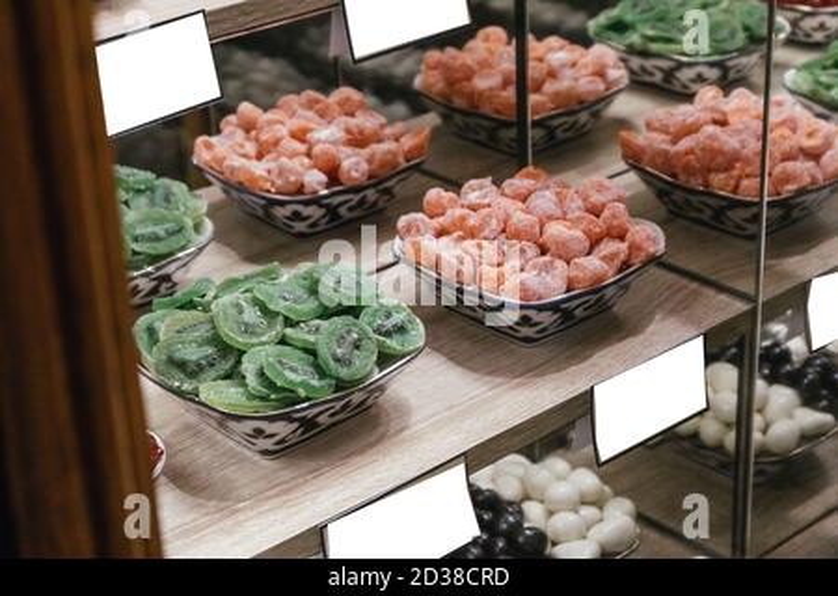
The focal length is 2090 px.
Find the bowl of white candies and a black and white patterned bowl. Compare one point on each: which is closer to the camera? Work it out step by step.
Bowl of white candies: at (565, 505), depth ≈ 179.0 cm
Black and white patterned bowl: at (289, 418), depth ≈ 135.2 cm
Depths: 135.2 < 179.0
Closer to the camera: black and white patterned bowl
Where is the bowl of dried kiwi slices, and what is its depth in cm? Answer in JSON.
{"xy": [276, 349], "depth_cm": 138.2}
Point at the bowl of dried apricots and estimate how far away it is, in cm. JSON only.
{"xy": [527, 250], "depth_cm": 150.4}
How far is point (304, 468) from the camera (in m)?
1.367
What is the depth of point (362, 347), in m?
1.392
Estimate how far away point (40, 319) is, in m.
0.917
